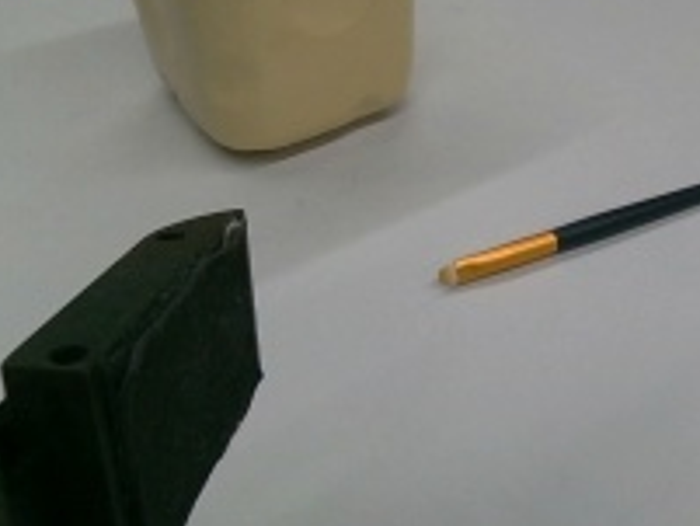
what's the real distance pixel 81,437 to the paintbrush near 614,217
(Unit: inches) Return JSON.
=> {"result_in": 8.5}
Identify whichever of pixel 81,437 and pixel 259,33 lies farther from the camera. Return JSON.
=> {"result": "pixel 259,33"}
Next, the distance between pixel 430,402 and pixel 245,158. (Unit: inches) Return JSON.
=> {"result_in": 5.2}
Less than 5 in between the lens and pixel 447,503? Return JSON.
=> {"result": false}
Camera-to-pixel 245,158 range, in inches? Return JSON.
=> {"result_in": 11.8}
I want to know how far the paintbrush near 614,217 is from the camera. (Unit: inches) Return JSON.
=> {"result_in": 10.0}
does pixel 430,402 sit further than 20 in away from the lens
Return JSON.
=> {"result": false}
